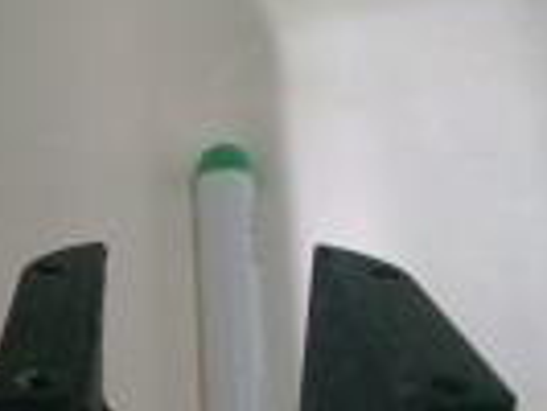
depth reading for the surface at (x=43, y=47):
164 millimeters
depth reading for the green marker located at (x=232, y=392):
218 millimeters
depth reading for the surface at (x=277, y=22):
255 millimeters
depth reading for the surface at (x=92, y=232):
175 millimeters
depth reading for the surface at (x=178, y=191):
226 millimeters
